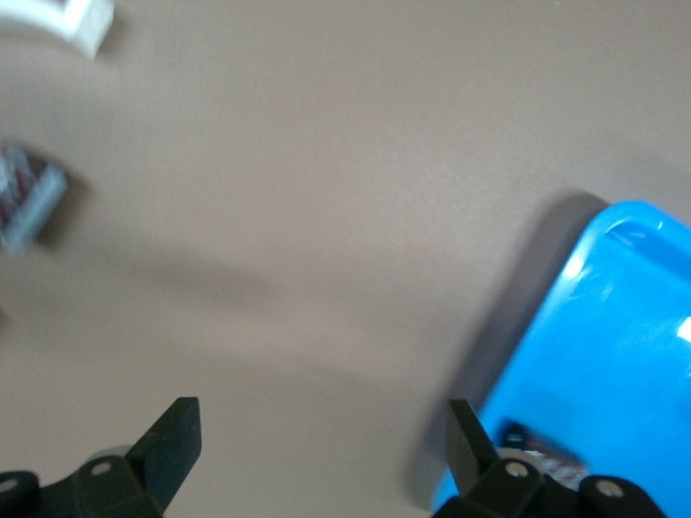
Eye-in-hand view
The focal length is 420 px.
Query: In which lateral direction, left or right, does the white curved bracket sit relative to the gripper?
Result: left
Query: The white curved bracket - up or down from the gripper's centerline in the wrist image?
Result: up
